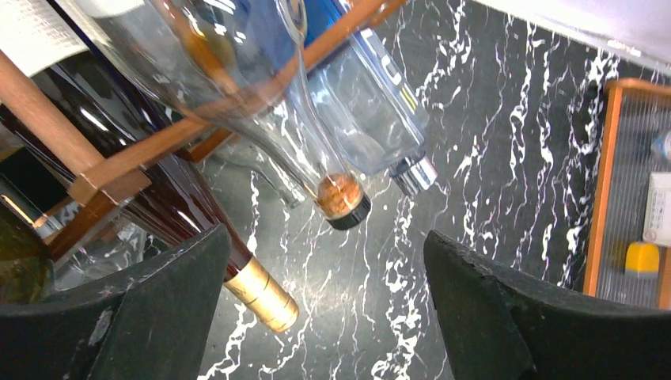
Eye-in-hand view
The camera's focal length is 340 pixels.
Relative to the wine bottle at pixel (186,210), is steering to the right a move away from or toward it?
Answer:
Away from
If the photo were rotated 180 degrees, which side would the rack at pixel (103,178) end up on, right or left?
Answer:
Right
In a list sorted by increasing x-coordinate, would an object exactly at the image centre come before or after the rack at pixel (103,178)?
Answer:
After
